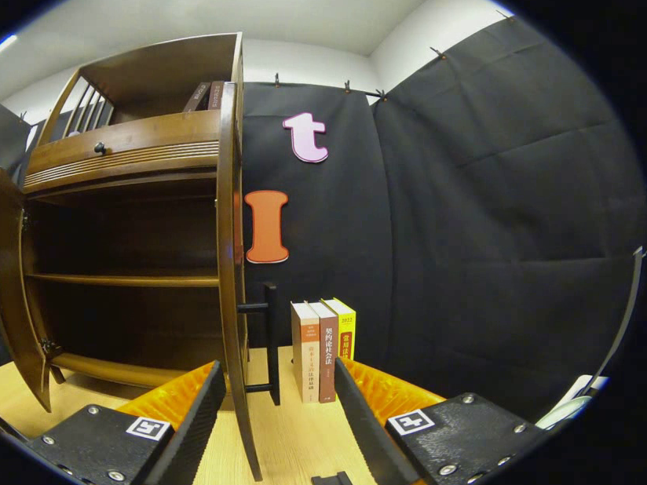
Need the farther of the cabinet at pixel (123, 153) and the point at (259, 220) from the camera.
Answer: The point at (259, 220)
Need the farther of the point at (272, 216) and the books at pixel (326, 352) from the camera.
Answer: The point at (272, 216)
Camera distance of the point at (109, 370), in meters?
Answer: ~0.351 meters
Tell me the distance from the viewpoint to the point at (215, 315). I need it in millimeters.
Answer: ~754 millimeters
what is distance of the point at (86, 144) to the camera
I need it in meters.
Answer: ~0.339 meters
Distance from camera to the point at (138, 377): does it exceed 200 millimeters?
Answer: Yes
